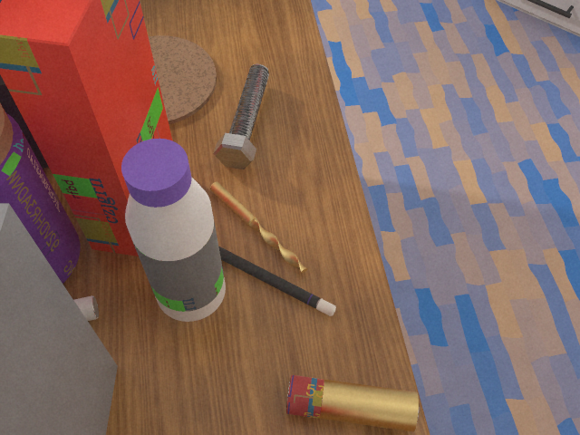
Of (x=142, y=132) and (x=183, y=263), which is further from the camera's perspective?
(x=142, y=132)

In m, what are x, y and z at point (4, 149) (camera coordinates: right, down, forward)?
(-0.136, -0.032, 0.297)

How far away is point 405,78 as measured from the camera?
4.453ft

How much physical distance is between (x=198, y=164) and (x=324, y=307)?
0.468 ft

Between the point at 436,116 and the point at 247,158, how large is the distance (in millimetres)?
949

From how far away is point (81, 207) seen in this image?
14.22 inches

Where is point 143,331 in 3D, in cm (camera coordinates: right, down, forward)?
(-8.8, 6.9, 37.5)

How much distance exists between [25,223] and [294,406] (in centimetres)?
17.3

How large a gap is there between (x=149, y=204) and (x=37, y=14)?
0.092 meters

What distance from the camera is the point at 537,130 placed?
4.200ft

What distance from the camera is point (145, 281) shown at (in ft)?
1.290

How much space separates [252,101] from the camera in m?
0.452

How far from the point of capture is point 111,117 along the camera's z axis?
1.008 feet

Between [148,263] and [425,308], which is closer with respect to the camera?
[148,263]

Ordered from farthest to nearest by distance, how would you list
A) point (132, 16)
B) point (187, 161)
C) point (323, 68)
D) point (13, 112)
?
point (323, 68), point (13, 112), point (132, 16), point (187, 161)

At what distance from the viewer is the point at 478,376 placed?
1.000 m

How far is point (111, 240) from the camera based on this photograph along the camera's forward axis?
38.9 centimetres
